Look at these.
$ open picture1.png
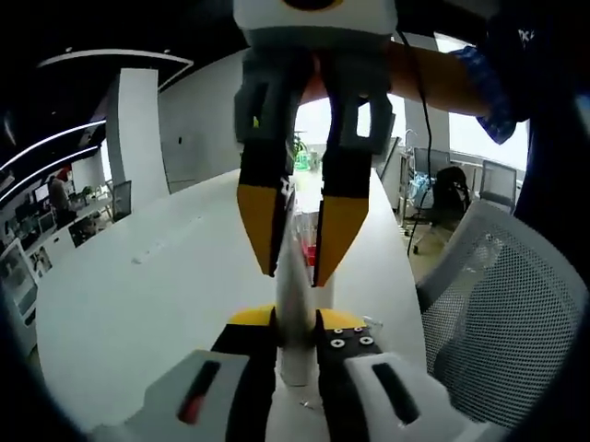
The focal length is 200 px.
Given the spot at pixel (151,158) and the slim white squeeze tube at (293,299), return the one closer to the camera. the slim white squeeze tube at (293,299)
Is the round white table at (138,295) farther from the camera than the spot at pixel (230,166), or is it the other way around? the spot at pixel (230,166)
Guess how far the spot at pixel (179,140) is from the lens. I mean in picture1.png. 2858 mm
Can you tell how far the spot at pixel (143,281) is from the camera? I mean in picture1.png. 293 mm
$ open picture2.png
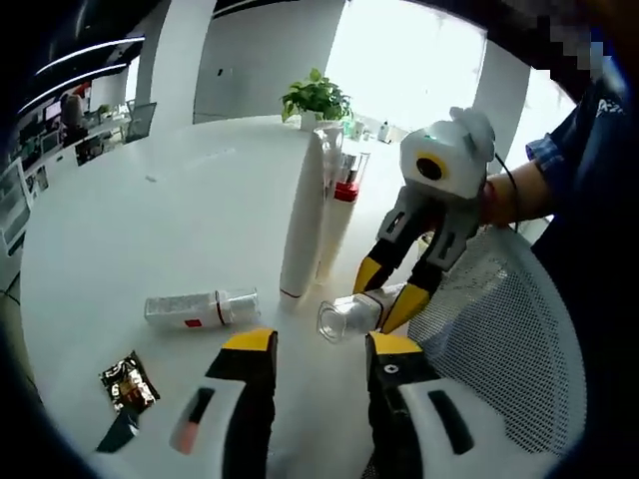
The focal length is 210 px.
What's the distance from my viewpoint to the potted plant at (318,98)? 910 mm
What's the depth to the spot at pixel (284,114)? 1078 mm
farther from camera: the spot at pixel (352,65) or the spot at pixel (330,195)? the spot at pixel (352,65)
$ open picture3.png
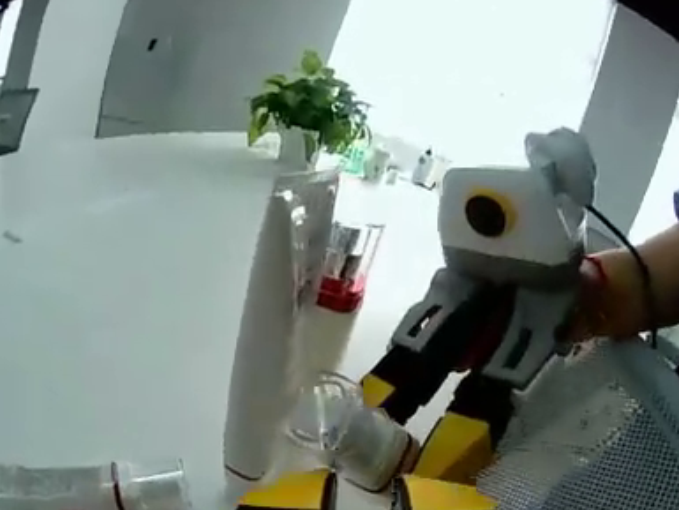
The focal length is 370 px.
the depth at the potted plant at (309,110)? 1066 mm
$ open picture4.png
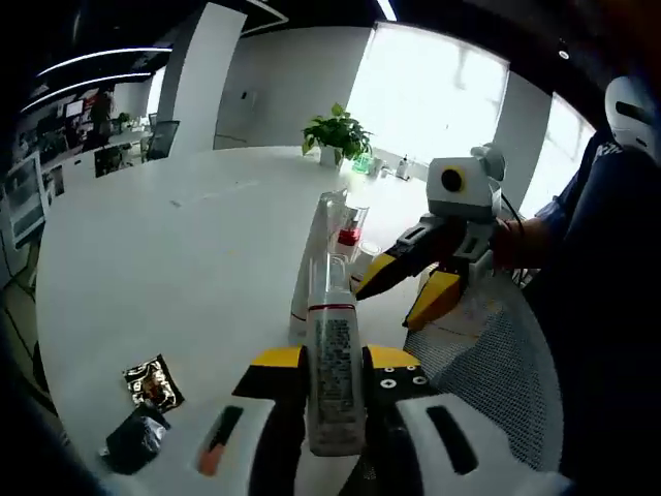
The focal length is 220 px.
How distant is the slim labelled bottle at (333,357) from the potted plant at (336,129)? 1160 mm
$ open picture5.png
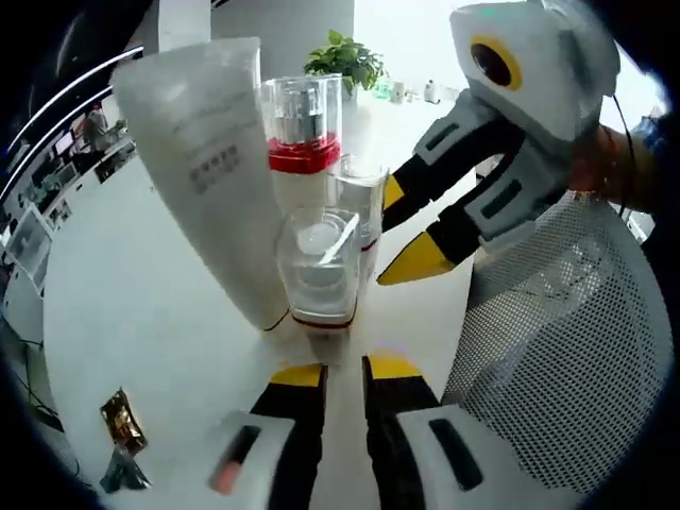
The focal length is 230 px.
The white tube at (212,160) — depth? 63 mm
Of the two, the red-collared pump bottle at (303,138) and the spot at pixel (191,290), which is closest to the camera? the red-collared pump bottle at (303,138)
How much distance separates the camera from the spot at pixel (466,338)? 176 mm
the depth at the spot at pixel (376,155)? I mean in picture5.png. 400 mm
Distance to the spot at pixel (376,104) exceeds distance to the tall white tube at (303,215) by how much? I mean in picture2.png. 1885 mm
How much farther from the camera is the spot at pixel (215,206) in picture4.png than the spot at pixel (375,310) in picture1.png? 260 mm
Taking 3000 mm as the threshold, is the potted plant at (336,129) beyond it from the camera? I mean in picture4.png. no
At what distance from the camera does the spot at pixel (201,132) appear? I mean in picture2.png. 753 mm
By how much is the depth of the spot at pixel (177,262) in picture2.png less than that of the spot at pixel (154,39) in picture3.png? 2540 mm
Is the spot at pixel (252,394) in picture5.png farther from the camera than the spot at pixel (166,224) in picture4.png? no
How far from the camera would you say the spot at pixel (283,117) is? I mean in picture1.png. 88 mm
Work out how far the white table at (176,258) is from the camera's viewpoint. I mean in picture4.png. 302 mm
